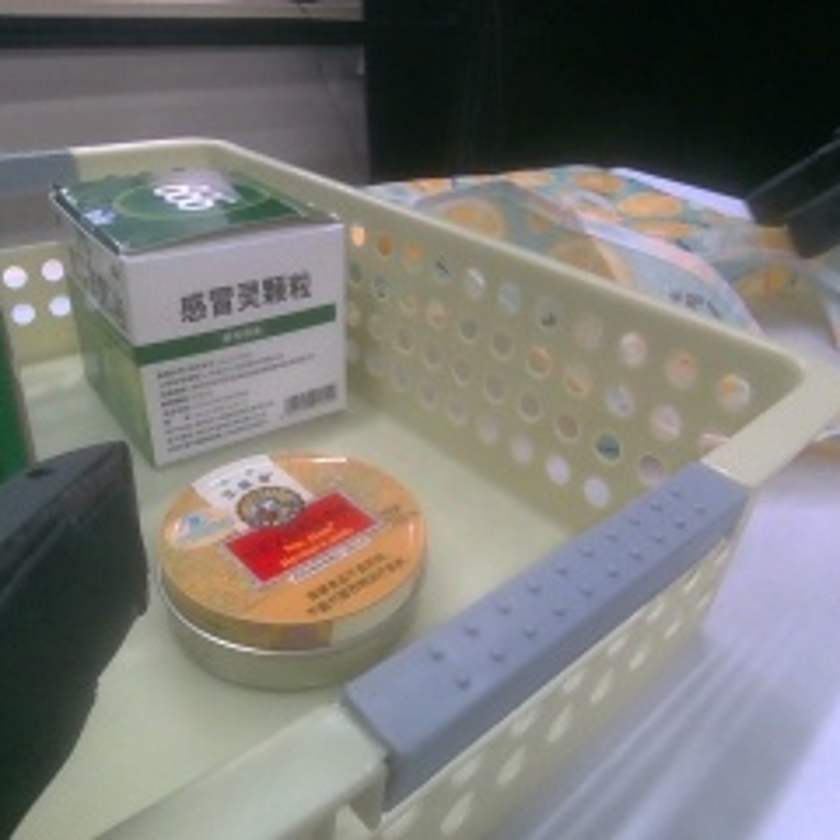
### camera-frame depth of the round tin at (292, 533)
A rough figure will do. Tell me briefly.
About 20cm.

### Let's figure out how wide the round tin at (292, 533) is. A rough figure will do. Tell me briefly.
Just about 6cm.

